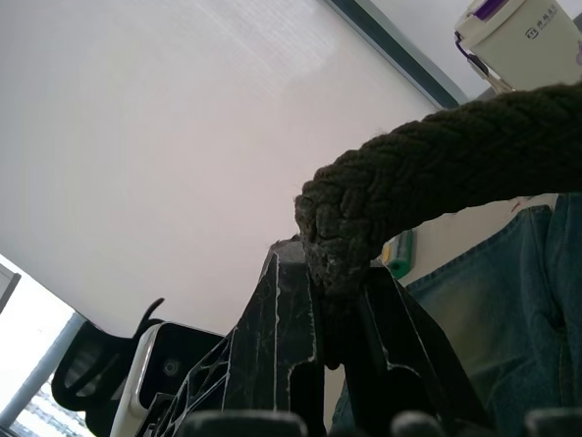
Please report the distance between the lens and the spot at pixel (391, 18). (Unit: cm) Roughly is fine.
The depth is 69 centimeters.
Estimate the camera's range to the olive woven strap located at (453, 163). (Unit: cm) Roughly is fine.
7 centimeters from the camera.
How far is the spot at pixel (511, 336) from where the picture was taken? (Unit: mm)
Estimated at 294 millimeters.
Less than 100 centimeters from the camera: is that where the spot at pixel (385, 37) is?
Yes.
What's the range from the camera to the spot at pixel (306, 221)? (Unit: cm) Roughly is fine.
7 centimeters from the camera.
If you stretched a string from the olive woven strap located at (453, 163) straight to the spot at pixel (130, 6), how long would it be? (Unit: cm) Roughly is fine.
Roughly 94 centimeters.
